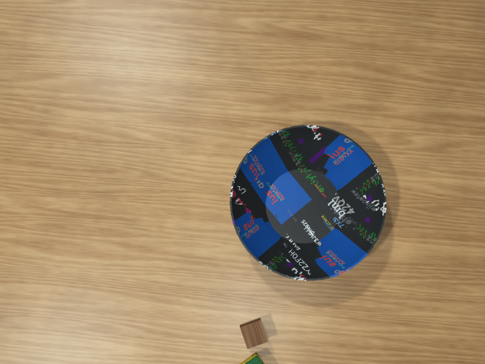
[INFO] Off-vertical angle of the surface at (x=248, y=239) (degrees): 37
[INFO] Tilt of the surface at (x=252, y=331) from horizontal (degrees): 0
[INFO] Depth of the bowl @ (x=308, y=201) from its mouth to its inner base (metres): 0.056
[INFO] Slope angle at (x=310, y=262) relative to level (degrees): 49
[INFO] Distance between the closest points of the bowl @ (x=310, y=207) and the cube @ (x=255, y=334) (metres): 0.072
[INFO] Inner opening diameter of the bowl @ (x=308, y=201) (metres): 0.202
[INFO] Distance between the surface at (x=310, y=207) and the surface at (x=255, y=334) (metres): 0.190
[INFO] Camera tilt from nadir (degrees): 9
